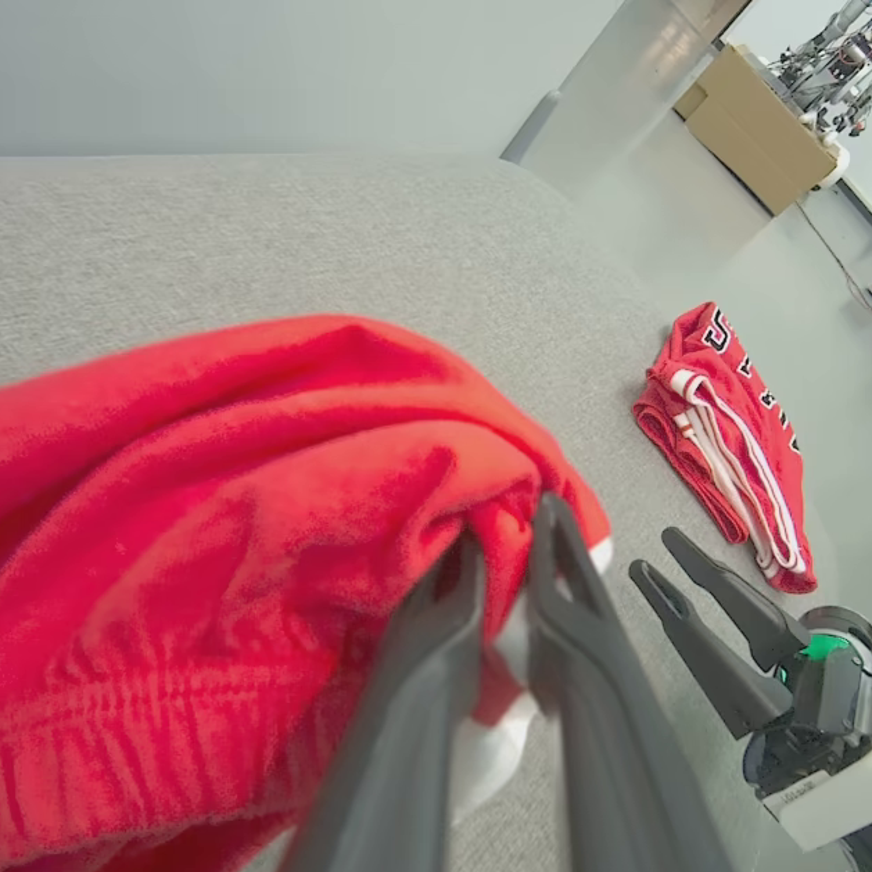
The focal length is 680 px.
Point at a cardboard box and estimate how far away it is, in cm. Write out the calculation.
Location: (739, 119)
Edges: (705, 72), (803, 192)
Size in the image = √((803 − 705)² + (192 − 72)²) = 155 px
Actual size ≈ 58.1 cm
Depth = focal length × actual size ÷ size in the image = 680 × 58.1 ÷ 155 = 254.9 cm
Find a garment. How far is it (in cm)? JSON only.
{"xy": [709, 413], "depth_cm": 45.3}
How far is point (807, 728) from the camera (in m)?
0.265
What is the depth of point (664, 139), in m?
2.383
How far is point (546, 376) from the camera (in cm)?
42.8
